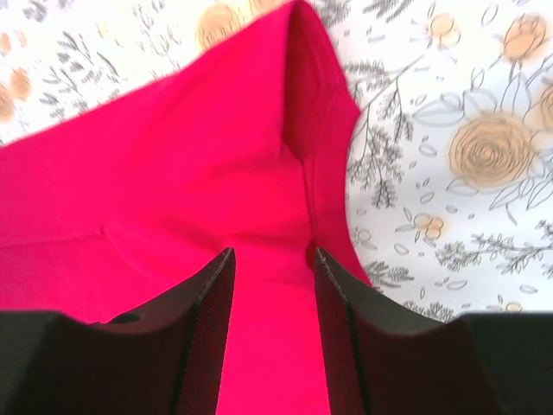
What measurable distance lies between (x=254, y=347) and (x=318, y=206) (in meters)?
0.135

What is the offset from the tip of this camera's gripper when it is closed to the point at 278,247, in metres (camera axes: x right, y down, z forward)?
(0.003, 0.007, 0.094)

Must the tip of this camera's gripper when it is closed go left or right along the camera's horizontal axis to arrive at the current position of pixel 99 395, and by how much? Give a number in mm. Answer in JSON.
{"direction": "left", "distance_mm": 21}

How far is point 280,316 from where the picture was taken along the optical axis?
0.259 meters

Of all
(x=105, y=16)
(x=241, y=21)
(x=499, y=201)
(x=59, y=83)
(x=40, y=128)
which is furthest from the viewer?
(x=40, y=128)

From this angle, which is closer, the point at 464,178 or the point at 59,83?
the point at 464,178

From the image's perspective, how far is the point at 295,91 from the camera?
0.684ft

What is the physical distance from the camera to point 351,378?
70 millimetres

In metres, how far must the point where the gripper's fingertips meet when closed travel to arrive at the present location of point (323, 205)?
0.084

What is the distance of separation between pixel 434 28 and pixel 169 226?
226mm

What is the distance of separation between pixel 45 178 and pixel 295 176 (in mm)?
260

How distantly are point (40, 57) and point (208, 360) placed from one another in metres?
0.334

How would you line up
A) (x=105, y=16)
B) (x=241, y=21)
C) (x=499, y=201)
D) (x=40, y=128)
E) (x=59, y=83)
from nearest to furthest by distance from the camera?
(x=499, y=201) < (x=241, y=21) < (x=105, y=16) < (x=59, y=83) < (x=40, y=128)

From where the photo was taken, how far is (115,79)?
271 millimetres

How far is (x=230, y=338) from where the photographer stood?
286mm

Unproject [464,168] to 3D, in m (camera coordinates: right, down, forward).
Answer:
(0.105, -0.024, 0.188)

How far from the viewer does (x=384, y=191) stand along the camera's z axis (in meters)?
0.209

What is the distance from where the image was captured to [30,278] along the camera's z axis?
1.273 ft

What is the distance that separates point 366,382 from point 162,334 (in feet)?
0.123

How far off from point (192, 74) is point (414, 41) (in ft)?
0.468

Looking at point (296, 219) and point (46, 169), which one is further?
point (46, 169)

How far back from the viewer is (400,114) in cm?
19.4

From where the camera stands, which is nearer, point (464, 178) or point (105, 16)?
point (464, 178)

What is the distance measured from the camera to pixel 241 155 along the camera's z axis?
0.231 metres

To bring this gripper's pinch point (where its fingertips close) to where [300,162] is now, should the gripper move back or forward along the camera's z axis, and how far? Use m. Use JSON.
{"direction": "forward", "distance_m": 0.070}

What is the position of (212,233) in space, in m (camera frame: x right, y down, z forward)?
(-0.049, 0.017, 0.262)

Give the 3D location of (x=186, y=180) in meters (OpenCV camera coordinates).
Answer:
(-0.069, -0.024, 0.259)
